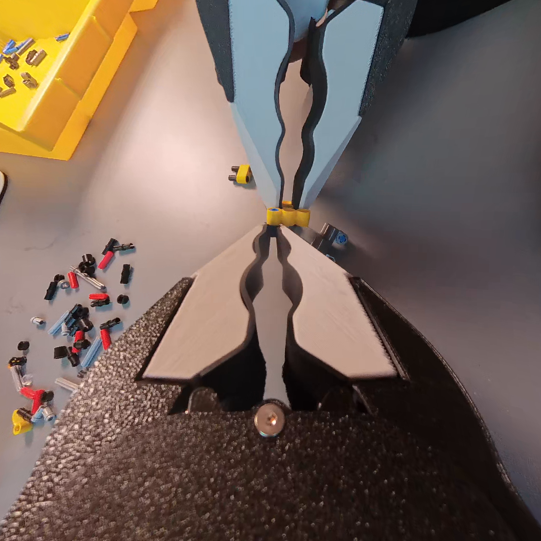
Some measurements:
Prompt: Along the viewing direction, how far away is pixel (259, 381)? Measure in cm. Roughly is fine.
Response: 16 centimeters

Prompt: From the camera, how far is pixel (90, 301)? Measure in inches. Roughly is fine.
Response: 9 inches

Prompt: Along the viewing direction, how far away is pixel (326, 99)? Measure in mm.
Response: 117 millimeters

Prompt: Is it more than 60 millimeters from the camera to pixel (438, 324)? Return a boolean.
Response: true

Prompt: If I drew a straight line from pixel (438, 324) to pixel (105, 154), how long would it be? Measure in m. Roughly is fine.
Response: 0.32 meters

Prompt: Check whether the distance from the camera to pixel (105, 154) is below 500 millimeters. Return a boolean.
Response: true

